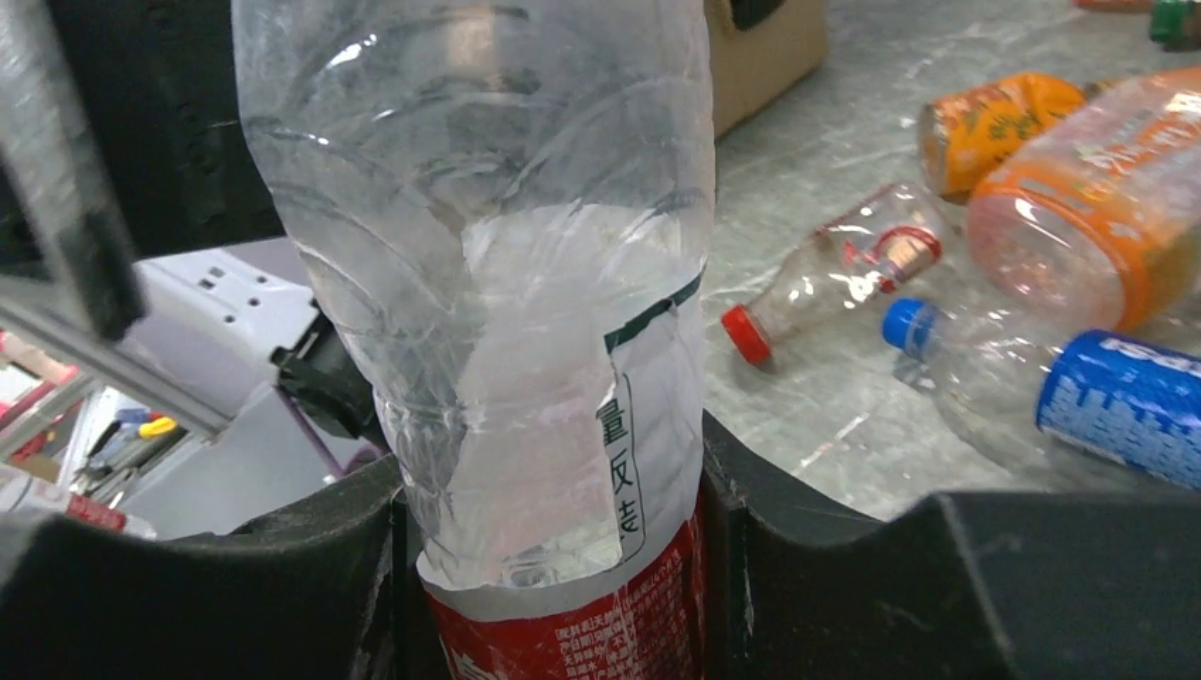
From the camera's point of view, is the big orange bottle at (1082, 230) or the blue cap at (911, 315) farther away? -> the blue cap
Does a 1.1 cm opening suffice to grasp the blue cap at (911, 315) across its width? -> no
